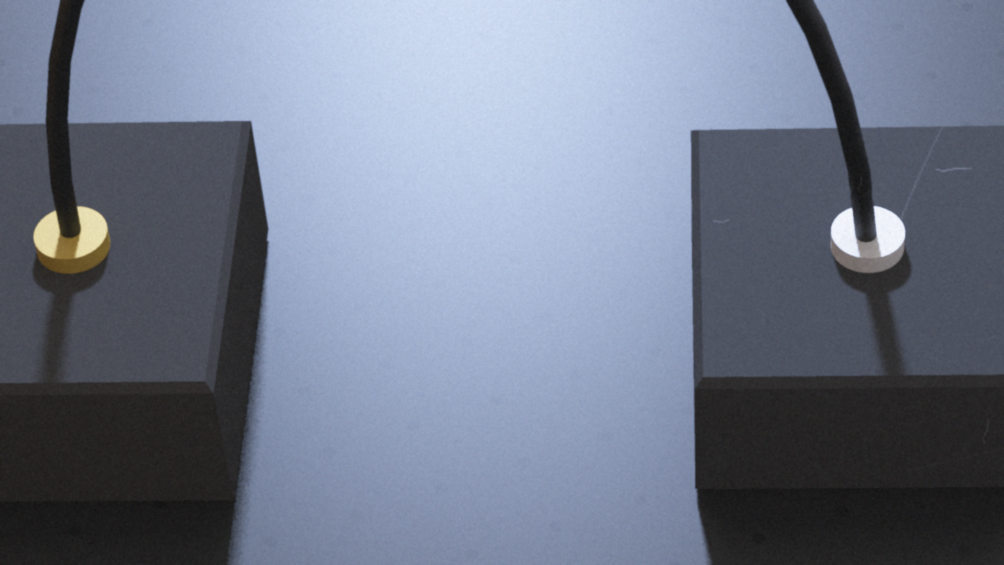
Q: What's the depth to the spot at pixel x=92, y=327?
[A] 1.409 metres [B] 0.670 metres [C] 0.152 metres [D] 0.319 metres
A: [B]
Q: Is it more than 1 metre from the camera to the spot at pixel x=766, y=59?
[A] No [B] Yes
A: [A]
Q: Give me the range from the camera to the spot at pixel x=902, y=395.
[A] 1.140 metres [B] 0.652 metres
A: [B]
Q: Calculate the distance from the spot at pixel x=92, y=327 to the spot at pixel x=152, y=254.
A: 0.026 metres
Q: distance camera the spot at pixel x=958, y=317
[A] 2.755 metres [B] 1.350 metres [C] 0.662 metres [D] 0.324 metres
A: [C]
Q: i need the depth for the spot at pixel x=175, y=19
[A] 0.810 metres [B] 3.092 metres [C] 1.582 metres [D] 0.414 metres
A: [A]
